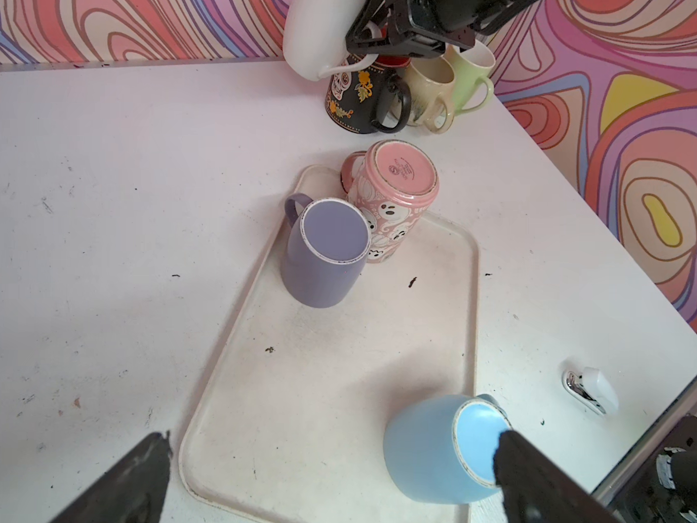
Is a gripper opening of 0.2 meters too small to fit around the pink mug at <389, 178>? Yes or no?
No.
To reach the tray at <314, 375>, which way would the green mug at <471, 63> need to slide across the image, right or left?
Left.
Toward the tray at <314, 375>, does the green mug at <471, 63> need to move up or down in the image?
Down.
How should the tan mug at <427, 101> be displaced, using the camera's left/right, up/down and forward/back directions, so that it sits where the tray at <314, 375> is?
Left 0.167 meters, down 0.341 meters, back 0.187 meters.
